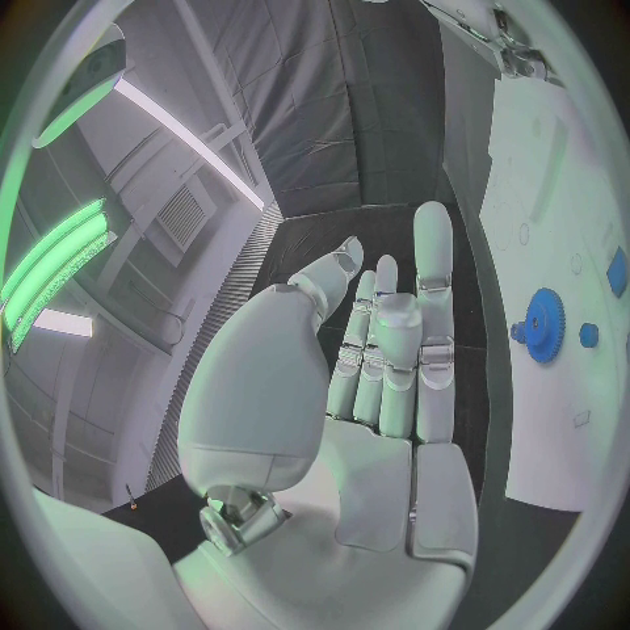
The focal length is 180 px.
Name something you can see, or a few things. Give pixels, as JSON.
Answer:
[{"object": "gear", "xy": [542, 322]}, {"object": "palm", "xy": [381, 395]}]

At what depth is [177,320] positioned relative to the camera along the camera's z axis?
1.466 meters

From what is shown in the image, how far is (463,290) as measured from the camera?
2.318ft

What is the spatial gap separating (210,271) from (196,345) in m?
0.756

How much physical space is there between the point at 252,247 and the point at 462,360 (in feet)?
5.589

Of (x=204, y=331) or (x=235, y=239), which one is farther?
(x=235, y=239)

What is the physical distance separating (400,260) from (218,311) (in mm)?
1357

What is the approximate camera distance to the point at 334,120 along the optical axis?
2.818 feet

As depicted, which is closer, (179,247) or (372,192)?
(372,192)

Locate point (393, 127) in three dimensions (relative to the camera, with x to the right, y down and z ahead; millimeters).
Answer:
(442, -898, 785)

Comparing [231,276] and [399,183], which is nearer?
[399,183]

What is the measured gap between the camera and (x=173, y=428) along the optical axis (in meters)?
0.943

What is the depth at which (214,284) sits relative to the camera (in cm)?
168.9

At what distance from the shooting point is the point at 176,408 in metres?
1.032

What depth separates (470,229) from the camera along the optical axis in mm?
306

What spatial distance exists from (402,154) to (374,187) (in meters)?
0.280

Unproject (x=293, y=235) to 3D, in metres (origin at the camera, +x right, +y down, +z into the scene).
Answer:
(-0.204, -0.528, 1.389)

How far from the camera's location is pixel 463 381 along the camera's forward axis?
1.854 ft
